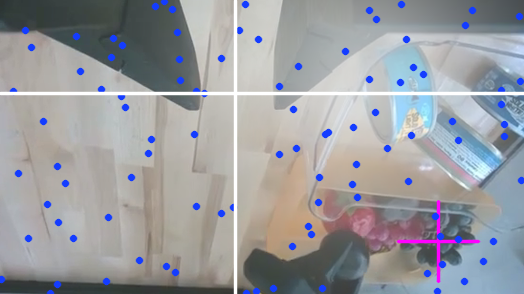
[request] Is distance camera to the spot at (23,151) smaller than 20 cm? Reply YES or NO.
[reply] NO
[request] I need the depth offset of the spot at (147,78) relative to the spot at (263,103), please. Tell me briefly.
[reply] Around -24.1 cm, I think.
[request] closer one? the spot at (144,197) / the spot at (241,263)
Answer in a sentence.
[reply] The spot at (144,197) is closest.
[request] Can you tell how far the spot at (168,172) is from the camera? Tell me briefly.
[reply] 37.0 cm, roughly.
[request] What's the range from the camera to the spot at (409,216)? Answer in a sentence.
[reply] I'd estimate 37.4 cm.
